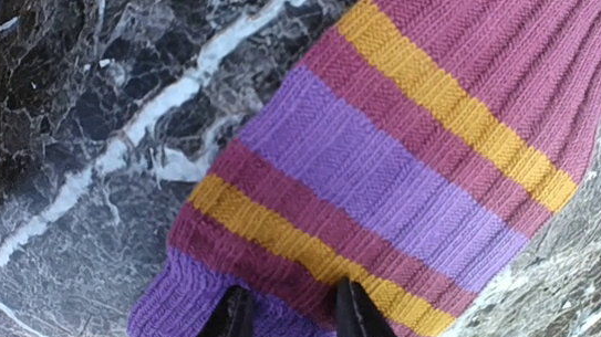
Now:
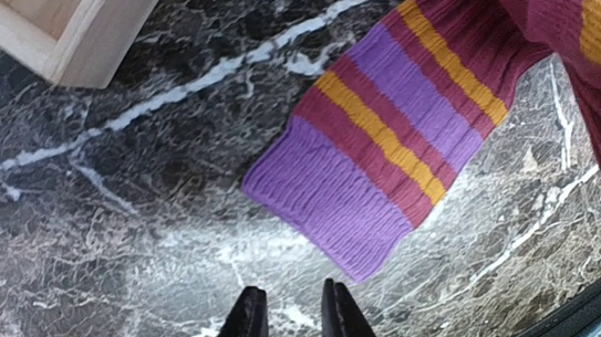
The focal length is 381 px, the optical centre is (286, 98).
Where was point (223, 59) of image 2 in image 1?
[68, 174]
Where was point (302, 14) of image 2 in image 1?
[157, 80]
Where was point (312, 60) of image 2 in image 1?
[192, 155]
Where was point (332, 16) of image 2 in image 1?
[210, 68]
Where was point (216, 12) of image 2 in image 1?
[41, 107]
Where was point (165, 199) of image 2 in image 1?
[76, 336]
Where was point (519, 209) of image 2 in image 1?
[596, 285]
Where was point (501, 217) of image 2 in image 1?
[567, 303]
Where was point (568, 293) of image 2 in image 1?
out of view
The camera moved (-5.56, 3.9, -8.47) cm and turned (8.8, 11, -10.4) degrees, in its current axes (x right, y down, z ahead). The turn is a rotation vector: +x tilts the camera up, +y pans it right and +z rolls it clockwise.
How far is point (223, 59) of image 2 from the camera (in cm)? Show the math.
In image 1: (68, 174)
Lens distortion: too large to triangulate
Estimated depth ~ 16.2 cm
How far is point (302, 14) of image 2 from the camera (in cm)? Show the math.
In image 1: (157, 80)
Lens distortion: small
Corrected for the turn = (157, 80) rotated by (-8.8, -11, 10.4) degrees = (70, 107)
Parallax in x = 70 - 302 = -232 px
Pixels from centre = 70 - 286 = -216 px
Depth = (focal length * move right - pixels from centre * move ahead) / parallax = (381 * (-5.56) - (-216) * (-8.47)) / (-232) = (-2118.36 - 1829.52) / (-232) = -3947.88 / (-232) = 17.0 cm
